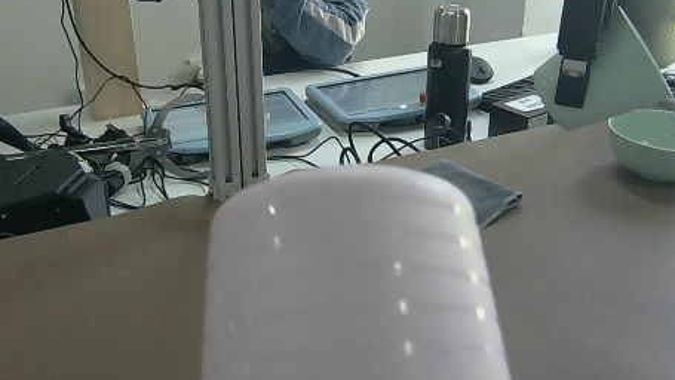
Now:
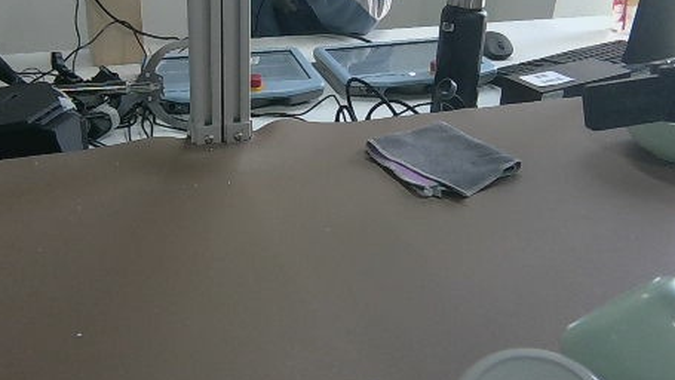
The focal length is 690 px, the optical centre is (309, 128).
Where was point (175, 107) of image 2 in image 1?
[182, 158]
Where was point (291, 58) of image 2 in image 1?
[286, 99]
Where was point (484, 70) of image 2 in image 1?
[471, 98]
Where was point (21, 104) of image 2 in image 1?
[47, 175]
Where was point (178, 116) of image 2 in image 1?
[186, 167]
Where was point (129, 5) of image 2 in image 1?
[126, 59]
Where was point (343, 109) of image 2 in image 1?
[346, 151]
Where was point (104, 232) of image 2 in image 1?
[149, 296]
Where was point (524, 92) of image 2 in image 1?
[511, 119]
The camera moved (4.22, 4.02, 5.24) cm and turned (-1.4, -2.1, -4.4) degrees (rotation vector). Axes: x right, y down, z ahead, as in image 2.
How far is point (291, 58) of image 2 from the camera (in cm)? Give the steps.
Same point in image 1: (286, 99)
Lens distortion: small
Corrected for the turn = (286, 99) rotated by (1.4, 2.1, 4.4) degrees = (314, 81)
Shift in x = 314 - 291 = 23 px
Pixels from centre = 314 - 309 = 5 px
Depth = (focal length × move right - pixels from centre × move ahead) / shift = (690 × 4.22 - 5 × 5.24) / 23 = (2911.8 - 26.2) / 23 = 2885.6 / 23 = 125.5 cm
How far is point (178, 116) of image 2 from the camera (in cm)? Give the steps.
Same point in image 1: (186, 167)
Lens distortion: small
Corrected for the turn = (186, 167) rotated by (1.4, 2.1, 4.4) degrees = (210, 141)
Shift in x = 210 - 178 = 32 px
Pixels from centre = 210 - 309 = -99 px
Depth = (focal length × move right - pixels from centre × move ahead) / shift = (690 × 4.22 - (-99) × 5.24) / 32 = (2911.8 - (-518.76)) / 32 = 3430.56 / 32 = 107.2 cm
